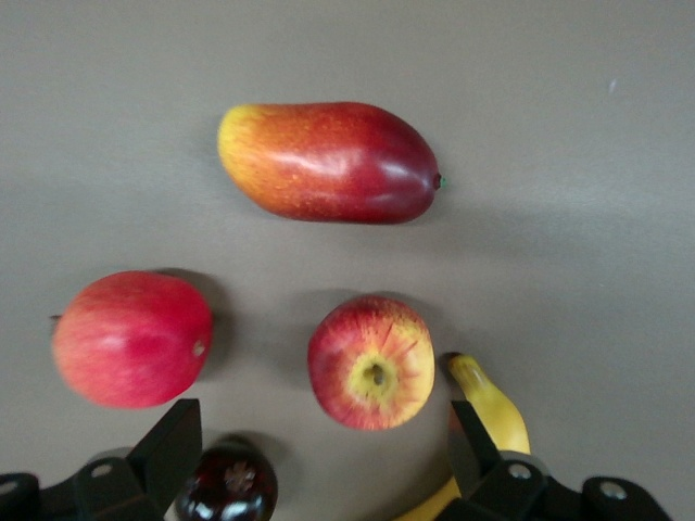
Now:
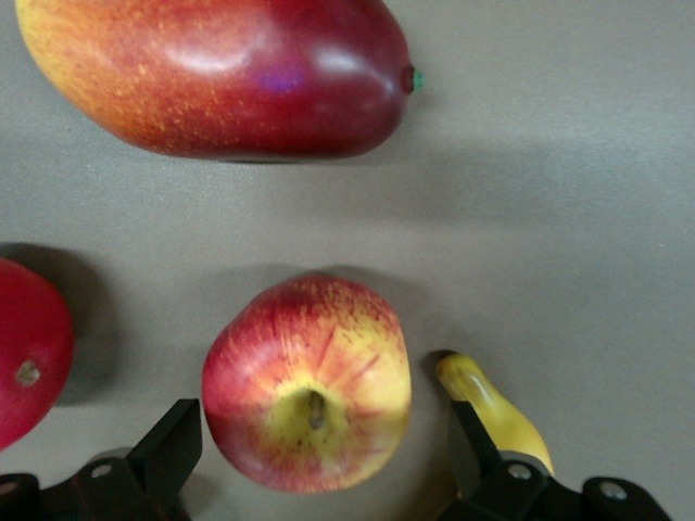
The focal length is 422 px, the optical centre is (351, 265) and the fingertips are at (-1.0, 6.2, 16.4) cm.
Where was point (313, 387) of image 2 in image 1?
[377, 360]
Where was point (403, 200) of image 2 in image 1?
[429, 249]
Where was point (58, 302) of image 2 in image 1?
[205, 306]
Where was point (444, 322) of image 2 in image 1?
[454, 333]
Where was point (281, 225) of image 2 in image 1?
[349, 263]
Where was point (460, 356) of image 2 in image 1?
[465, 356]
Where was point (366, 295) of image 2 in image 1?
[407, 309]
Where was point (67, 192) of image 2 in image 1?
[209, 236]
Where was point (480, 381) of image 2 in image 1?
[478, 373]
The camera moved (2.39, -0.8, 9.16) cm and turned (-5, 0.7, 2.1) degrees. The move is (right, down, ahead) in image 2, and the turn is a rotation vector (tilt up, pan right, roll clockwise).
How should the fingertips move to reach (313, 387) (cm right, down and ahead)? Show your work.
Match in image 1: (377, 360)
Lens distortion: small
Without the rotation = (377, 360) rotated by (5, -0.7, -2.1) degrees = (374, 321)
Shift in y = 321 − 387 = -66 px
Pixels from centre = 321 − 265 = 56 px
Depth = (focal length × move down − pixels from centre × move ahead) / shift = (422 × (-0.8) − 56 × 9.16) / (-66) = (-337.6 − 512.96) / (-66) = -850.56 / (-66) = 12.9 cm
Right of the camera = (x − centre x) × depth / focal length = (313 − 351) × 12.9 / 422 = -1.2 cm
Down from the camera = (y − centre y) × depth / focal length = (387 − 265) × 12.9 / 422 = 3.7 cm
From the fingertips = (right, down, depth) − fingertips = (-1.2, 3.7, 12.9) − (-1.0, 6.2, 16.4) = (-0.2, -2.5, -3.5) cm
Between the fingers? no
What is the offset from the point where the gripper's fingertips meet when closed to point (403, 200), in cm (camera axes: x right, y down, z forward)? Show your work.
Match in image 1: (429, 249)
Lens distortion: small
Without the rotation = (429, 249) rotated by (5, -0.7, -2.1) degrees = (423, 209)
Shift in x = 423 − 403 = 20 px
Pixels from centre = 423 − 351 = 72 px
Depth = (focal length × move right − pixels from centre × move ahead) / shift = (422 × 2.39 − 72 × 9.16) / 20 = (1008.58 − 659.52) / 20 = 349.06 / 20 = 17.5 cm
Right of the camera = (x − centre x) × depth / focal length = (403 − 351) × 17.5 / 422 = 2.2 cm
Down from the camera = (y − centre y) × depth / focal length = (200 − 265) × 17.5 / 422 = -2.7 cm
From the fingertips = (right, down, depth) − fingertips = (2.2, -2.7, 17.5) − (-1.0, 6.2, 16.4) = (3.2, -8.9, 1.1) cm
Between the fingers? no
